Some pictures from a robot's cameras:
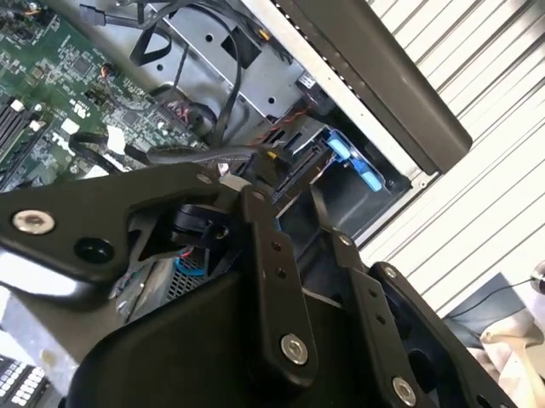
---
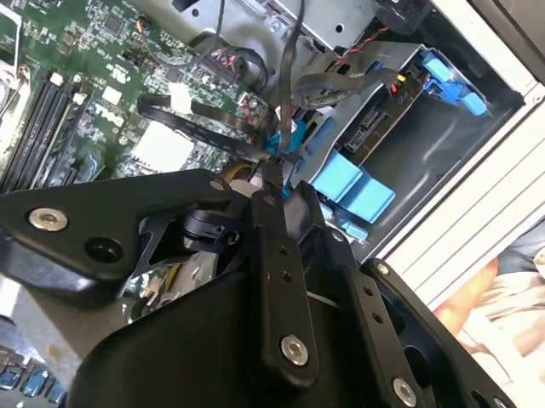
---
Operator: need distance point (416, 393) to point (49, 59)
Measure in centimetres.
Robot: 34
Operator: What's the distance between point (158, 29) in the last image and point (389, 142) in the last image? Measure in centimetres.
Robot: 22
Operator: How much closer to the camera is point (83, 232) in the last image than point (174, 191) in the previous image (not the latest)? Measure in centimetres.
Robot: 3
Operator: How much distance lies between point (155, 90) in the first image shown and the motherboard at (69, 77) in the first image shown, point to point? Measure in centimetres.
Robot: 7
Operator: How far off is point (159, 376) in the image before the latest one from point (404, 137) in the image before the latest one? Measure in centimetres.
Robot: 19
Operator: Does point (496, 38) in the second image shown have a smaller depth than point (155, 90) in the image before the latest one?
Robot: yes
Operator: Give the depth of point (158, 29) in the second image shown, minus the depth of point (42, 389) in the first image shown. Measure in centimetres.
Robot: -5
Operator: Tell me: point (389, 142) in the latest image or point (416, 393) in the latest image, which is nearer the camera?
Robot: point (416, 393) in the latest image
